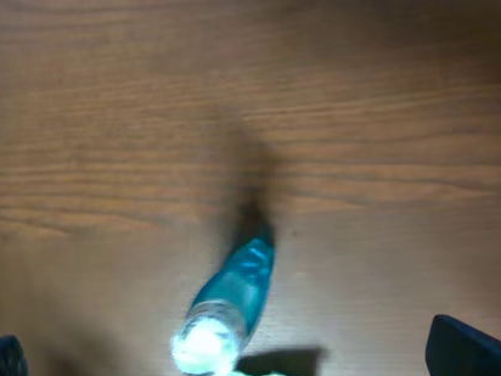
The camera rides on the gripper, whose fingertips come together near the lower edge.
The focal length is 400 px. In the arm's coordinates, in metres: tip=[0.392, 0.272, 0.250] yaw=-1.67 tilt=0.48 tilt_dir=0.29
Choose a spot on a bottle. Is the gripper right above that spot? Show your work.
Bottle: pixel (212, 336)
Going straight down, the gripper lands at: (268, 268)
Error right in the picture ~ -0.019 m
Error up in the picture ~ -0.020 m
Picture right, in the arm's axes = (cos(yaw), sin(yaw)) = (cos(-1.67), sin(-1.67)) = (-0.099, -0.995)
Picture up, in the arm's axes = (-sin(yaw), cos(yaw)) = (0.995, -0.099)
Move = error right * picture right + error up * picture up = -0.019 * (-0.099, -0.995) + (-0.020) * (0.995, -0.099) = (-0.018, 0.021) m
Target = tip + move = (0.392, 0.272) + (-0.018, 0.021) = (0.374, 0.293) m
Distance to move = sqrt((-0.018)**2 + 0.021**2) = 0.028 m
Lined up (within 0.02 m)? 0.028 >= 0.02, so no
